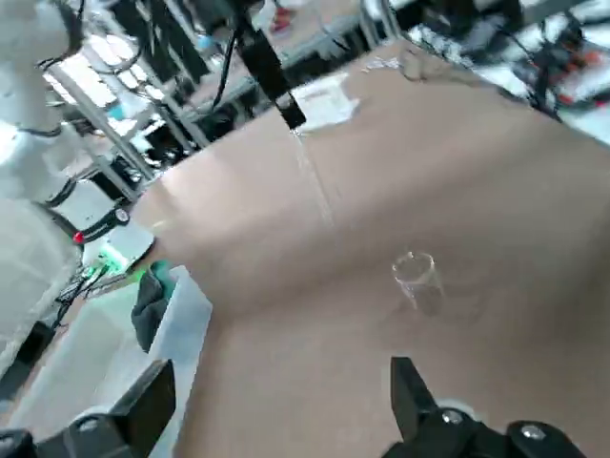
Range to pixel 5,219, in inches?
59.7 inches
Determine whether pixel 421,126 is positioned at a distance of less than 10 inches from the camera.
no
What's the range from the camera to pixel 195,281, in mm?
773 millimetres
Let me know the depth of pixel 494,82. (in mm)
759 millimetres
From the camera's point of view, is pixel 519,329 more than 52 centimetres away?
no
